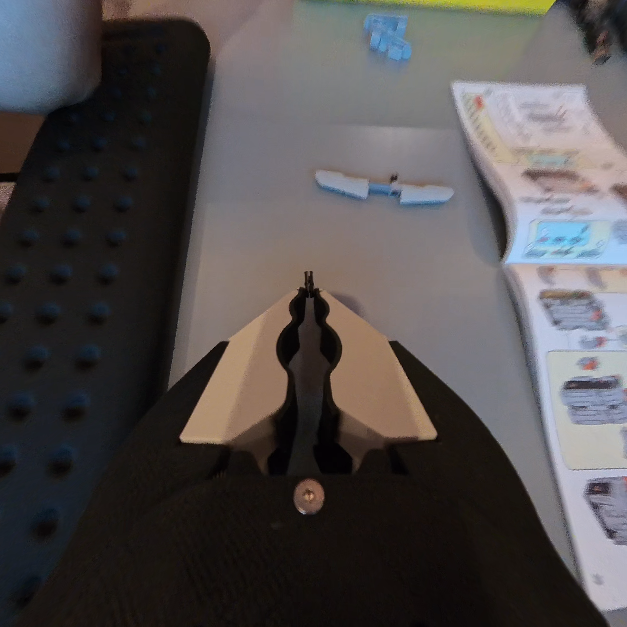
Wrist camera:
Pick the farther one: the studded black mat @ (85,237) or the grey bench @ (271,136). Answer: the grey bench
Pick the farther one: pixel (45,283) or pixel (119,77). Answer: pixel (119,77)
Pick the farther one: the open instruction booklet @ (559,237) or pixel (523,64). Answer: pixel (523,64)
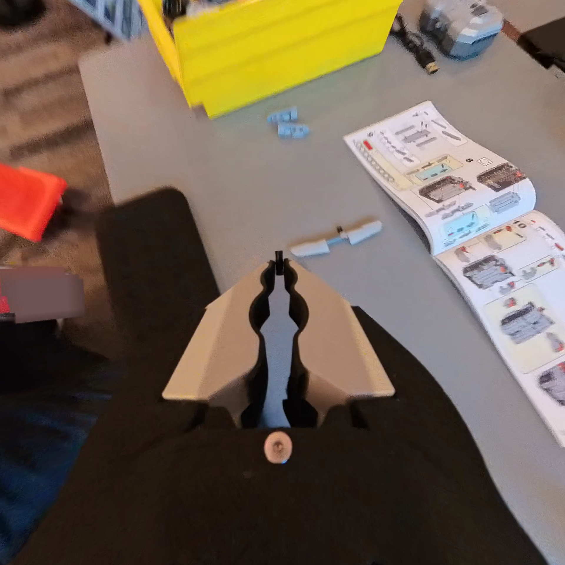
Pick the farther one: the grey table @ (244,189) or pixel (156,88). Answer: pixel (156,88)
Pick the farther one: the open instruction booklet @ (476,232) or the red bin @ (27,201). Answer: the red bin
